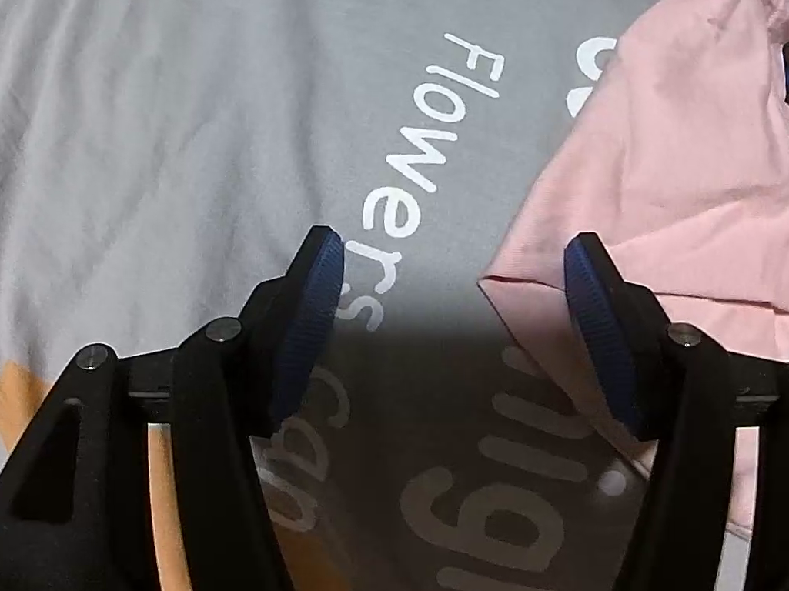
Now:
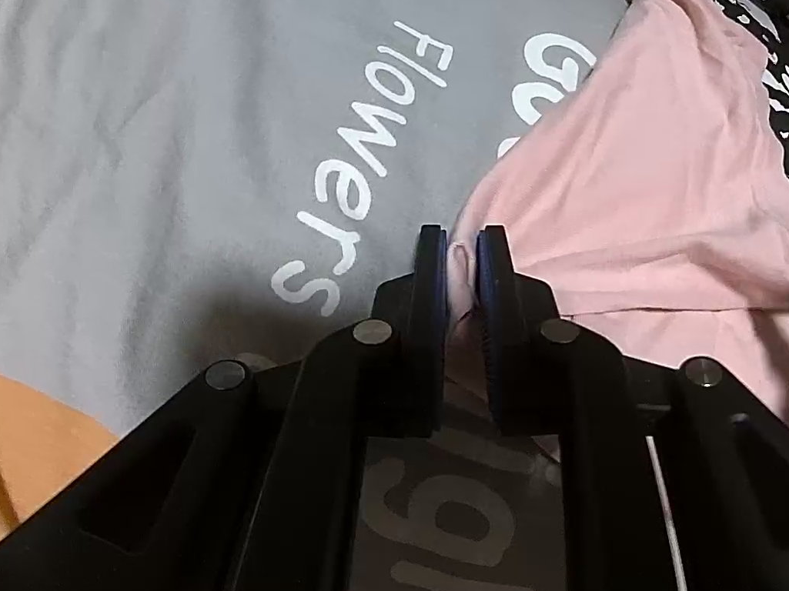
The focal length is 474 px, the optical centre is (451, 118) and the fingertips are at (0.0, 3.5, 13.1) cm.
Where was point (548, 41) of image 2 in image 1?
[600, 45]
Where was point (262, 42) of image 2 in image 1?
[315, 64]
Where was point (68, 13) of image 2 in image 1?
[122, 41]
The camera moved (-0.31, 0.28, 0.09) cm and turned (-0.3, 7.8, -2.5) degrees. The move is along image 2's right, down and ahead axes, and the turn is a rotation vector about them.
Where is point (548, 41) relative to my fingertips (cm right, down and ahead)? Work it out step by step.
In image 1: (600, 45)
Lens distortion: too large to triangulate
Depth ~ 17.5 cm
Right of the camera = (x - centre x) * depth / focal length = (548 - 451) * 17.5 / 474 = 3.6 cm
Down from the camera = (y - centre y) * depth / focal length = (41 - 118) * 17.5 / 474 = -2.8 cm
Offset = (right, down, depth) - fingertips = (3.6, -2.8, 17.5) - (0.0, 3.5, 13.1) = (3.6, -6.3, 4.4) cm
Between the fingers? no
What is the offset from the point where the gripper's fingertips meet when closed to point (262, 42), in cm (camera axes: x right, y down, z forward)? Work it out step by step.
In image 1: (315, 64)
Lens distortion: too large to triangulate
Depth ~ 13.6 cm
Right of the camera ~ -5.8 cm
Down from the camera ~ -2.3 cm
Offset = (right, down, depth) - fingertips = (-5.8, -2.3, 13.6) - (0.0, 3.5, 13.1) = (-5.8, -5.8, 0.5) cm
Between the fingers? no
